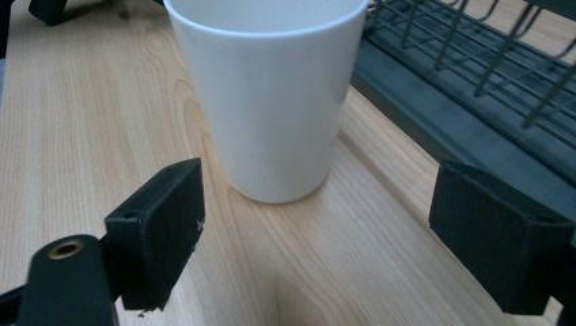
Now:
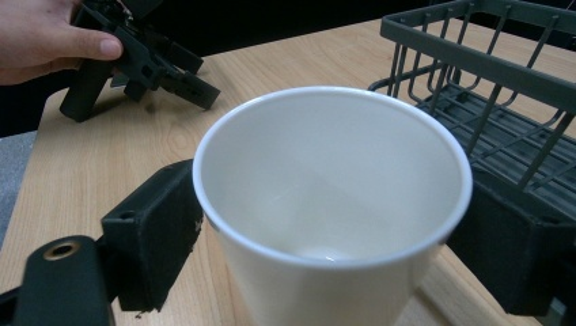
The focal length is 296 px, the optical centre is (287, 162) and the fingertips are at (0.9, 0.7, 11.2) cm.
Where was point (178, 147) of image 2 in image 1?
[155, 49]
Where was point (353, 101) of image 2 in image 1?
out of view
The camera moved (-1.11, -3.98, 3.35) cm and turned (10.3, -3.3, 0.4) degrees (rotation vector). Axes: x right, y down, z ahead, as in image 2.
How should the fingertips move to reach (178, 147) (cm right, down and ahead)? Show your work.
In image 1: (155, 49)
Lens distortion: small
With the camera's turn undone = (155, 49) rotated by (-10.3, 3.3, -0.4) degrees = (180, 109)
Parallax in y = 109 - 147 = -38 px
Pixels from centre = 109 - 162 = -53 px
Depth = (focal length * move down - pixels from centre * move ahead) / parallax = (296 * (-3.98) - (-53) * 3.35) / (-38) = (-1178.08 - (-177.55)) / (-38) = -1000.53 / (-38) = 26.3 cm
Right of the camera = (x - centre x) * depth / focal length = (178 - 287) * 26.3 / 296 = -9.7 cm
Down from the camera = (y - centre y) * depth / focal length = (147 - 162) * 26.3 / 296 = -1.3 cm
From the fingertips = (right, down, depth) - fingertips = (-9.7, -1.3, 26.3) - (0.9, 0.7, 11.2) = (-10.6, -2.0, 15.1) cm
Between the fingers? no
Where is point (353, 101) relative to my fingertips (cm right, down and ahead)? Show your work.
In image 1: out of view, so can't triangulate
Depth ≈ 9.8 cm
Right of the camera = (x - centre x) * depth / focal length = (353 - 287) * 9.8 / 296 = 2.2 cm
Down from the camera = (y - centre y) * depth / focal length = (101 - 162) * 9.8 / 296 = -2.0 cm
From the fingertips = (right, down, depth) - fingertips = (2.2, -2.0, 9.8) - (0.9, 0.7, 11.2) = (1.3, -2.7, -1.4) cm
Between the fingers? no
